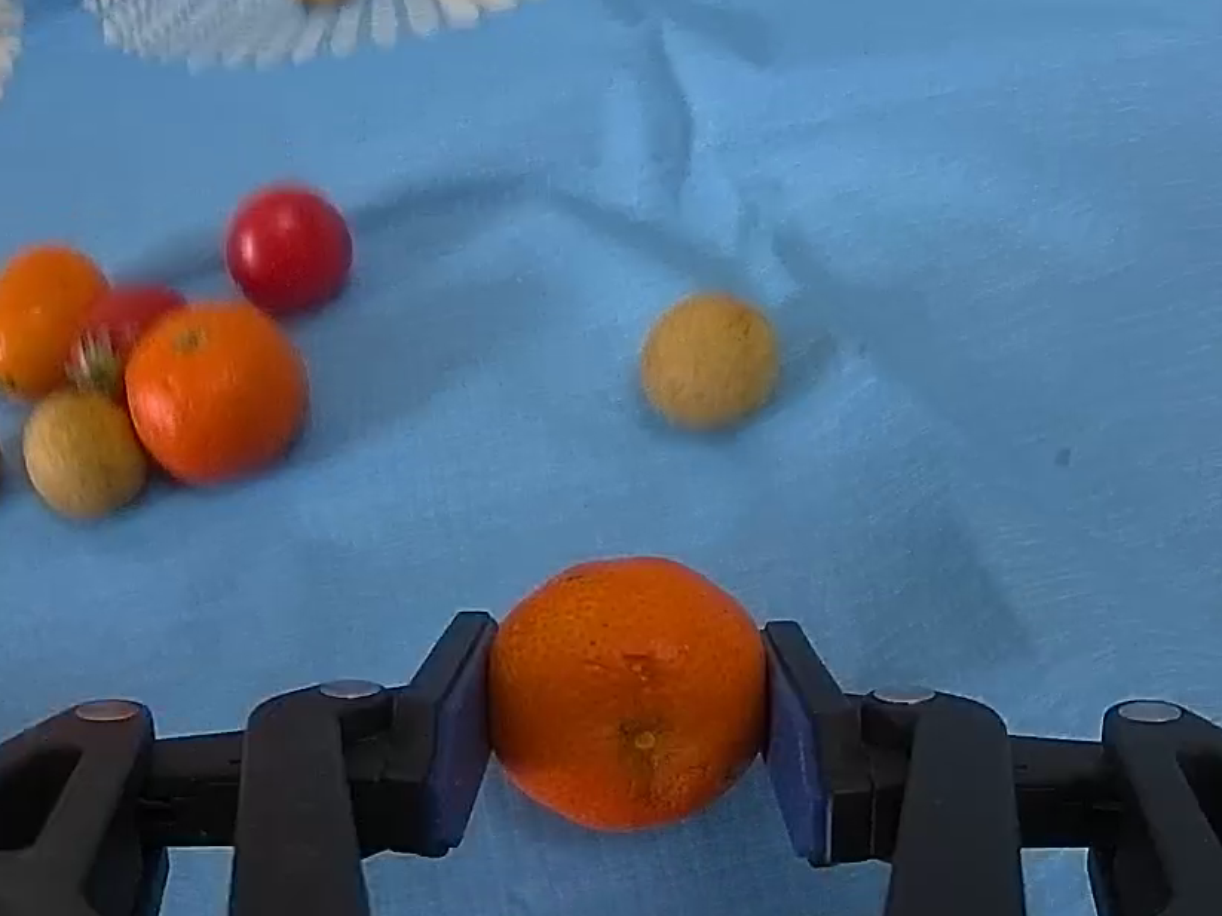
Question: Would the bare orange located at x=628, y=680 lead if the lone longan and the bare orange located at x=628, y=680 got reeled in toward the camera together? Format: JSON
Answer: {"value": "yes"}

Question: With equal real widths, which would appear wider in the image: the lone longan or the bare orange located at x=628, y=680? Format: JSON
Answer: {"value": "the bare orange"}

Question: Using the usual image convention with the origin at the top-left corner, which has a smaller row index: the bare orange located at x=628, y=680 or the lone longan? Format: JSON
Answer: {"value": "the lone longan"}

